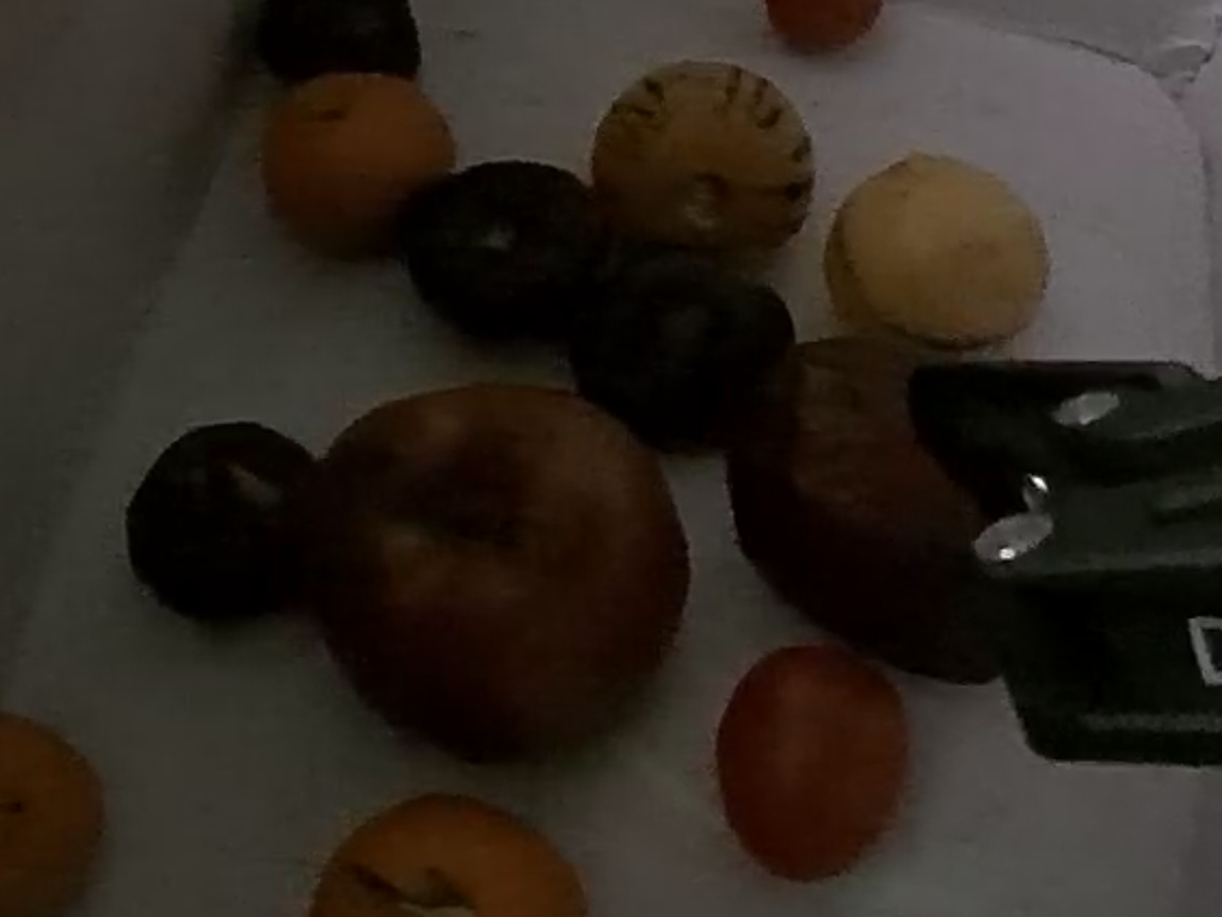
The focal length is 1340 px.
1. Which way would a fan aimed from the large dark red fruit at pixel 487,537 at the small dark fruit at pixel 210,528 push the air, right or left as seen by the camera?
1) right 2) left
2)
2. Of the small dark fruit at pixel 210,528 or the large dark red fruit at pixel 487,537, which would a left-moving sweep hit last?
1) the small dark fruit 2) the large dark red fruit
1)
